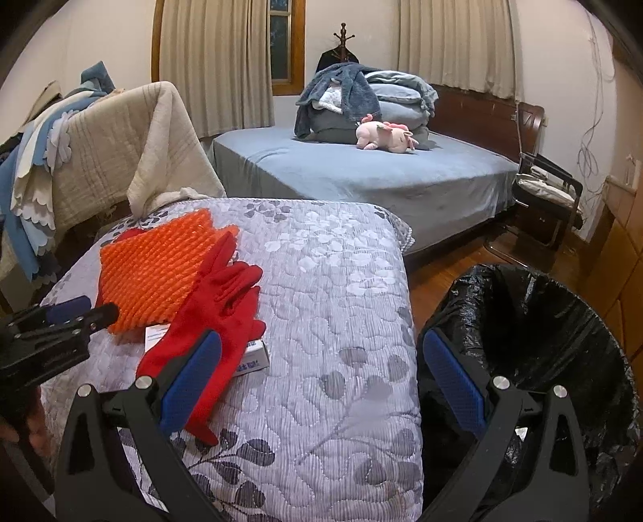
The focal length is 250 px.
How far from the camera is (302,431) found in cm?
14.5

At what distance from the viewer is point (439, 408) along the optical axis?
0.495ft

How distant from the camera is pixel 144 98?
34.3 cm

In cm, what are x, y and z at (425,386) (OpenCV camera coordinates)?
(8.6, 10.4, 17.7)

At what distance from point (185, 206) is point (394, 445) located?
1.720 ft

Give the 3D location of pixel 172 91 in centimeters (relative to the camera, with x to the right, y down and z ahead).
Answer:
(-34.4, -39.3, 37.6)

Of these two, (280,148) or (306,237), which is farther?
(280,148)

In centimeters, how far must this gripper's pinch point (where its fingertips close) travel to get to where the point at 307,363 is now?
8.1

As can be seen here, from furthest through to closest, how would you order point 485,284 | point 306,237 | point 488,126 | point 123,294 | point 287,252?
point 488,126 > point 306,237 > point 287,252 > point 485,284 > point 123,294

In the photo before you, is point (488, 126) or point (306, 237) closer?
point (306, 237)

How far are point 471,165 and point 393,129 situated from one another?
465 mm

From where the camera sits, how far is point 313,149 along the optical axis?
1018mm

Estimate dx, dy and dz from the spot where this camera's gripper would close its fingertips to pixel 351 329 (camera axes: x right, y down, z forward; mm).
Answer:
(25, 25, 92)

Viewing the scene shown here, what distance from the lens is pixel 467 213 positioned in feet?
3.49

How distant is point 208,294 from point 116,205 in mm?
546

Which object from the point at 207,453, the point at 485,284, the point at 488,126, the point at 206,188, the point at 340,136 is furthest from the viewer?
the point at 488,126

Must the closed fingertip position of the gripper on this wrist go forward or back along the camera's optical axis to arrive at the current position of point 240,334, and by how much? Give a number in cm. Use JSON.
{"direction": "forward", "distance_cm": 3.8}

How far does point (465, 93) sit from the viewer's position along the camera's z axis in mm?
1630

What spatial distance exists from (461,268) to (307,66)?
2635 millimetres

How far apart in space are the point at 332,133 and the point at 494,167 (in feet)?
3.41

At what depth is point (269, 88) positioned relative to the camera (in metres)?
2.01

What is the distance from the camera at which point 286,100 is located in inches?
88.83

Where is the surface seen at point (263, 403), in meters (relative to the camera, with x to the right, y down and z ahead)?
(-0.046, 0.107, 0.163)

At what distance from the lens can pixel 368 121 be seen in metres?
1.11

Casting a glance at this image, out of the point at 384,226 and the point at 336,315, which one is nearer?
the point at 336,315

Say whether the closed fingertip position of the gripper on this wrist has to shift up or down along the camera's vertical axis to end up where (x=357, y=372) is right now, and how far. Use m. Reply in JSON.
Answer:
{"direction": "down", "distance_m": 0.052}

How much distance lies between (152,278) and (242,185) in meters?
1.15
